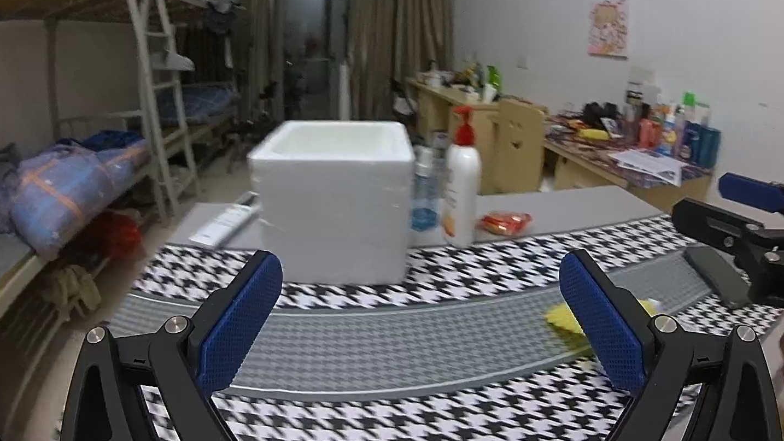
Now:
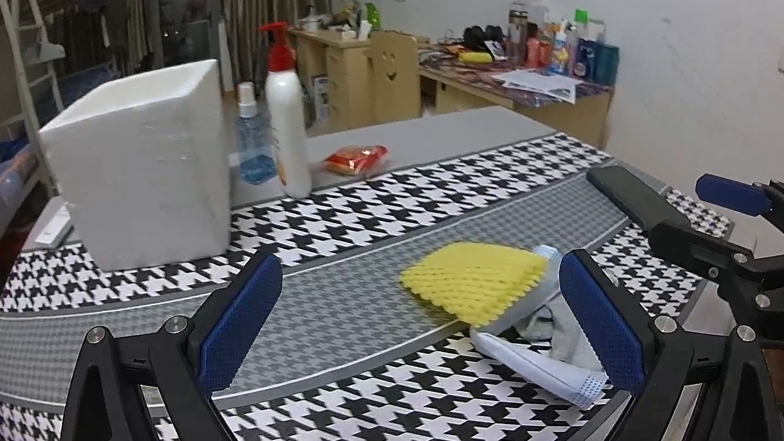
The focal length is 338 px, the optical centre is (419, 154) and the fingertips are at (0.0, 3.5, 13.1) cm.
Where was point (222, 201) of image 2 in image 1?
[405, 242]
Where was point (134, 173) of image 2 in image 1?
[344, 210]
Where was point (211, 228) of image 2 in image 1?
[396, 263]
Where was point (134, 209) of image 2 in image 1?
[332, 237]
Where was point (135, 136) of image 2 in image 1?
[354, 182]
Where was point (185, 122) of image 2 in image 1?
[404, 179]
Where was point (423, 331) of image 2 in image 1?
[560, 354]
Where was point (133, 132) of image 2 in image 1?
[355, 179]
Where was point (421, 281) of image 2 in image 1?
[560, 320]
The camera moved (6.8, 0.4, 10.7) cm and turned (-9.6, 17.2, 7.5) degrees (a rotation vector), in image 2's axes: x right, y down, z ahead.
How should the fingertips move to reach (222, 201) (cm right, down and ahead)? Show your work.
Match in image 1: (405, 242)
Lens distortion: too large to triangulate
Depth by eye ≈ 29.7 cm
Right of the camera ≈ -20.0 cm
Down from the camera ≈ 4.8 cm
From the fingertips = (right, down, depth) - fingertips = (-20.0, 4.8, 29.7) - (0.0, 3.5, 13.1) = (-20.0, 1.3, 16.6) cm
Between the fingers? no
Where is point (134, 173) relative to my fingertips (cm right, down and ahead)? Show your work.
Match in image 1: (344, 210)
Lens distortion: too large to triangulate
Depth by eye ≈ 20.7 cm
Right of the camera ≈ -23.9 cm
Down from the camera ≈ 1.6 cm
From the fingertips = (right, down, depth) - fingertips = (-23.9, 1.6, 20.7) - (0.0, 3.5, 13.1) = (-23.9, -1.9, 7.6) cm
Between the fingers? no
